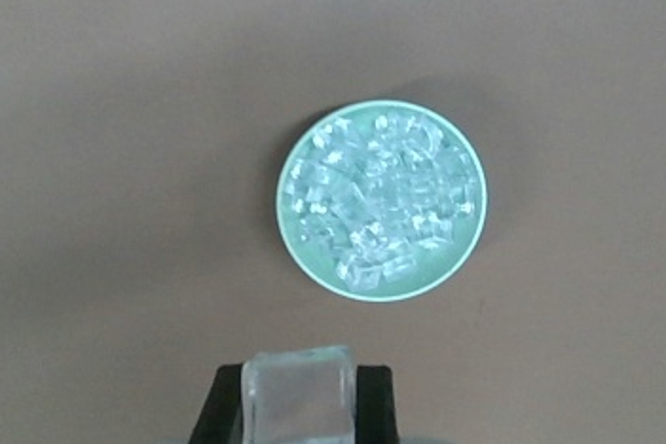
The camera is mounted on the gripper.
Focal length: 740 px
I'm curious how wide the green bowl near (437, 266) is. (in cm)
~13.5cm
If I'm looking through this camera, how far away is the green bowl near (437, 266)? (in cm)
~49.0cm
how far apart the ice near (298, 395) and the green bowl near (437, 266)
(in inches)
~13.8in
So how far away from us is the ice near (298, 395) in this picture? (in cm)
~14.7cm
